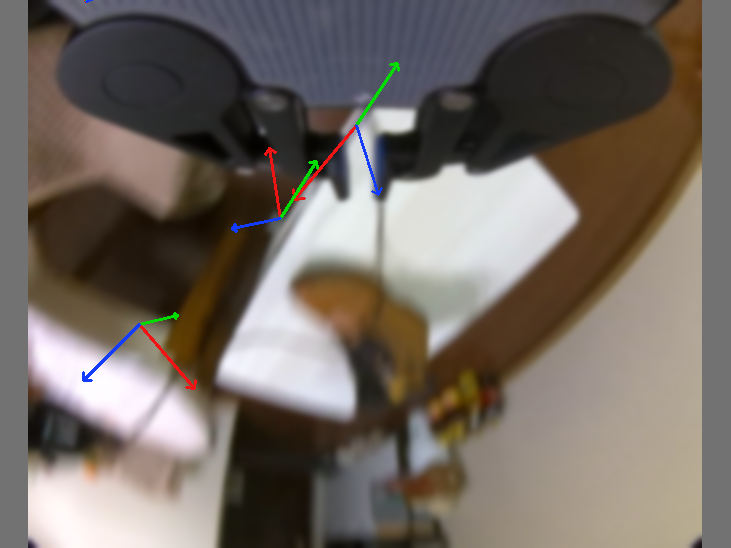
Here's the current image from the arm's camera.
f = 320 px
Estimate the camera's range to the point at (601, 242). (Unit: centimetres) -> 132.5 cm
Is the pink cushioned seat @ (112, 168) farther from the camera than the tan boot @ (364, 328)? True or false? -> true
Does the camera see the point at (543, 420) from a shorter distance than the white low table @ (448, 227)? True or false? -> false
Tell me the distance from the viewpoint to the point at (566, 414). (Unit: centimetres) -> 143.8 cm
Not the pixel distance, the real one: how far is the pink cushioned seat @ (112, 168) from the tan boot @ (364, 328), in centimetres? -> 68.2 cm
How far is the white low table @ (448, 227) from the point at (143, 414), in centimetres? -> 91.2 cm
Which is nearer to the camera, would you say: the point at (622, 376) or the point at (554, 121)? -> the point at (554, 121)
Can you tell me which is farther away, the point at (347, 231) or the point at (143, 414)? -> the point at (143, 414)
